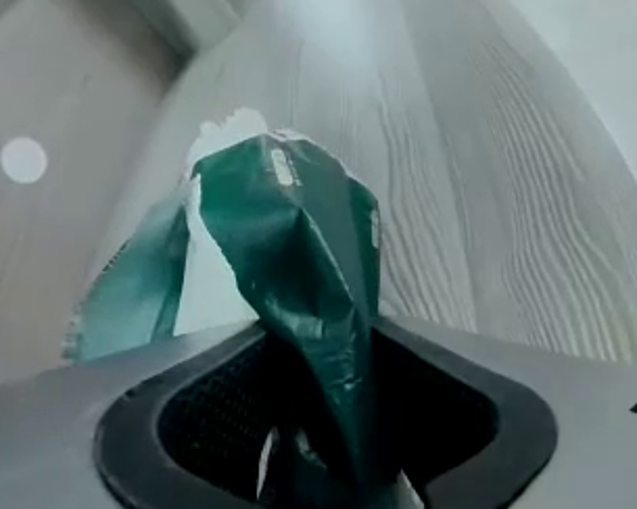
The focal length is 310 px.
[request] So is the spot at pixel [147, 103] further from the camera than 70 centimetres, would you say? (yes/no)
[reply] No.
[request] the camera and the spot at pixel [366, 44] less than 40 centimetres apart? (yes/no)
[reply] Yes.
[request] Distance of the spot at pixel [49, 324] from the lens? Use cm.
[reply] 27.7 centimetres.
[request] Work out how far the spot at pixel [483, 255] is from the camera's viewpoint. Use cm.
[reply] 14.0 centimetres.
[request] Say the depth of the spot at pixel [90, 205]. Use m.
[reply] 0.322 metres.
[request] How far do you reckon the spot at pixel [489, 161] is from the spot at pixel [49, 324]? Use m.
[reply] 0.409 metres.
